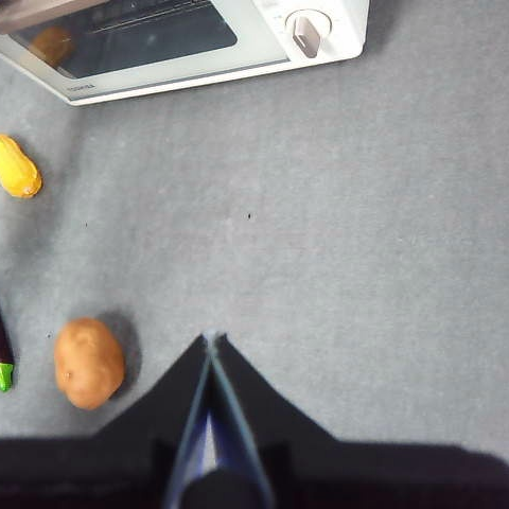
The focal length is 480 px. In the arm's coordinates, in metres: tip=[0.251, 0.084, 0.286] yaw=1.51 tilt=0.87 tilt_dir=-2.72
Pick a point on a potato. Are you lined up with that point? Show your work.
Potato: pixel (88, 364)
Going straight down, the gripper lands at: (387, 408)
Gap right in the picture ≈ -0.256 m
Gap up in the picture ≈ 0.042 m
Picture right, in the arm's axes = (cos(yaw), sin(yaw)) = (cos(1.51), sin(1.51)) = (0.061, 0.998)
Picture up, in the arm's axes = (-sin(yaw), cos(yaw)) = (-0.998, 0.061)
Move = gap right * picture right + gap up * picture up = -0.256 * (0.061, 0.998) + 0.042 * (-0.998, 0.061) = (-0.058, -0.253) m
Target = tip + move = (0.251, 0.084) + (-0.058, -0.253) = (0.193, -0.169) m
Length of the move = sqrt((-0.058)^2 + (-0.253)^2) = 0.260 m
Lined up (within 0.02 m)? 0.260 >= 0.02, so no
